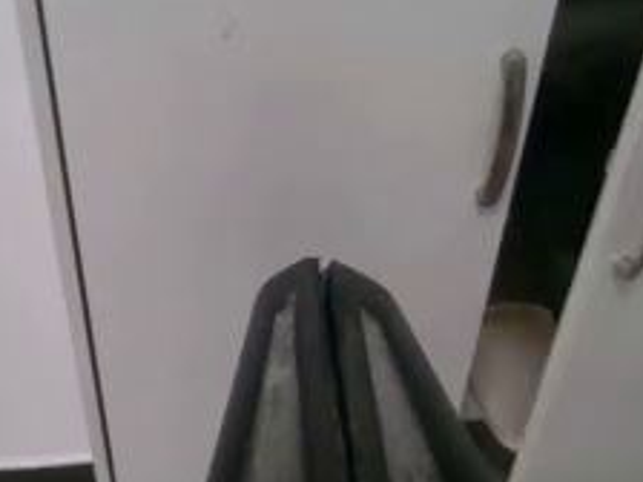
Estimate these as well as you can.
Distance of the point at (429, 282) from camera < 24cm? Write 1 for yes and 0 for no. 0
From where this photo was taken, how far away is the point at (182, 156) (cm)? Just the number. 46.8
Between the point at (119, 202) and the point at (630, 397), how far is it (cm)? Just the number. 34.7
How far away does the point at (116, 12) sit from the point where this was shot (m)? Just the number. 0.416
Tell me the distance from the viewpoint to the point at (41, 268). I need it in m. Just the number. 0.839
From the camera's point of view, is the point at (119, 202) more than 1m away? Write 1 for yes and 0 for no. 0
